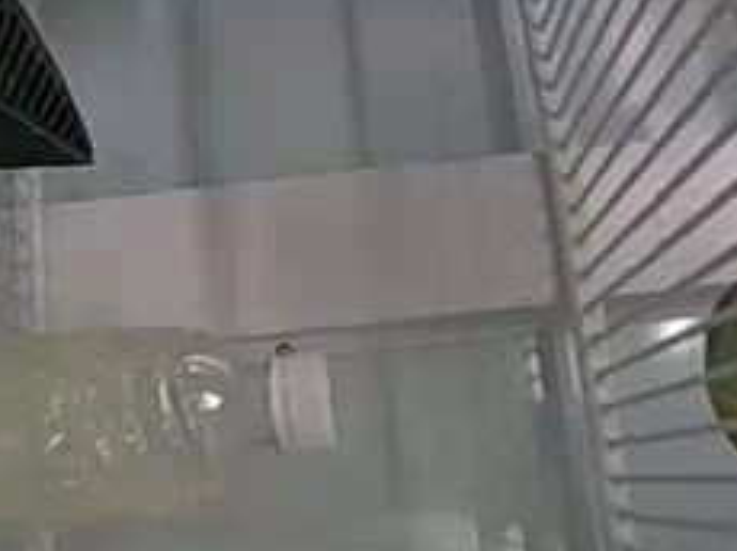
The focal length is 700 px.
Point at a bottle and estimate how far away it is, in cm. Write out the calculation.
Location: (1, 437)
Edges: (48, 334), (71, 525)
Size in the image = sqrt((71 - 48)**2 + (525 - 334)**2) = 192 px
Physical size ~ 5.7 cm
Distance from the camera = focal length * physical size / size in the image = 700 * 5.7 / 192 = 20.8 cm
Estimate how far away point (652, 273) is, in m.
0.359
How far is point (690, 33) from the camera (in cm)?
40.3
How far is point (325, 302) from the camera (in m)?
0.360
